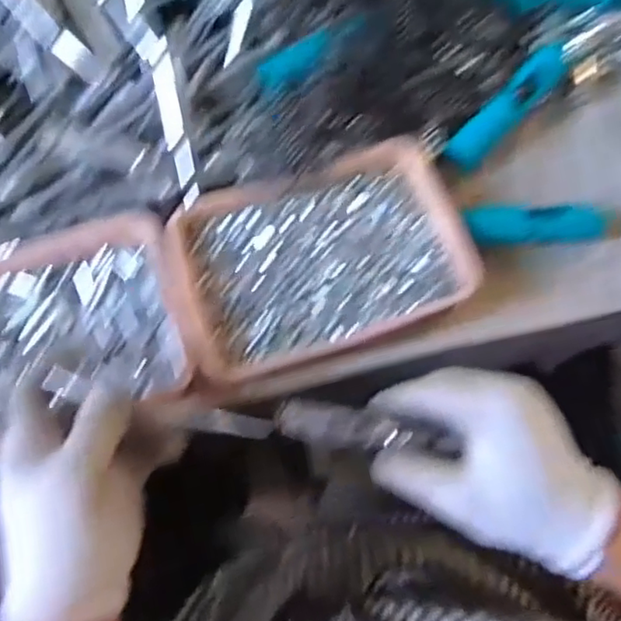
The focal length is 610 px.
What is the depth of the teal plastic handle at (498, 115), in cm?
49.4
